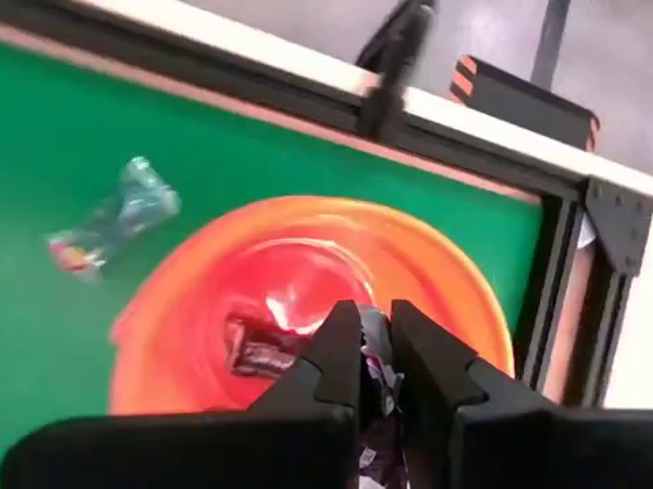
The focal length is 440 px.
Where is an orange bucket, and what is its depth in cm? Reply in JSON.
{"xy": [170, 299], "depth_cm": 14.9}
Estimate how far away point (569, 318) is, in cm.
31.1
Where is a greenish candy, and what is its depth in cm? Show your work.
Position in the image: (116, 216)
Edges: (61, 268), (162, 179)
Apparent size = √((162 - 61)² + (268 - 179)²) = 135 px
Actual size ≈ 7.2 cm
Distance from the camera = focal length × actual size / apparent size = 440 × 7.2 / 135 = 23.5 cm
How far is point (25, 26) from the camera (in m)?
0.230
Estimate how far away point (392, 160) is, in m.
0.284
